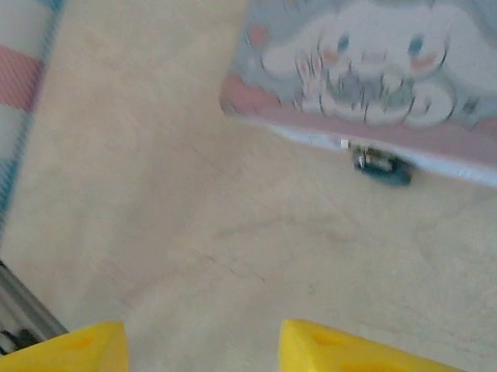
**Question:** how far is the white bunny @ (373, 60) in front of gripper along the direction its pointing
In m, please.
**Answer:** 0.13

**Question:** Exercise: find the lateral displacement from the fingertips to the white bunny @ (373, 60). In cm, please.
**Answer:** right by 8

